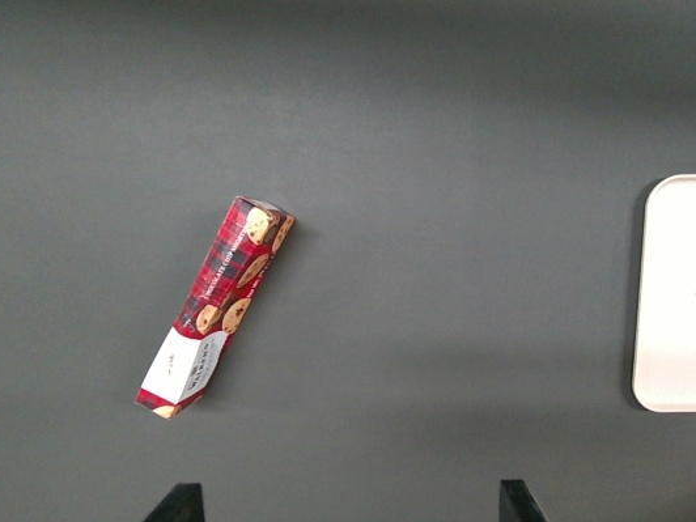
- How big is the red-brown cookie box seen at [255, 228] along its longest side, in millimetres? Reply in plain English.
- The span of the red-brown cookie box seen at [255, 228] along its longest direction is 227 millimeters.
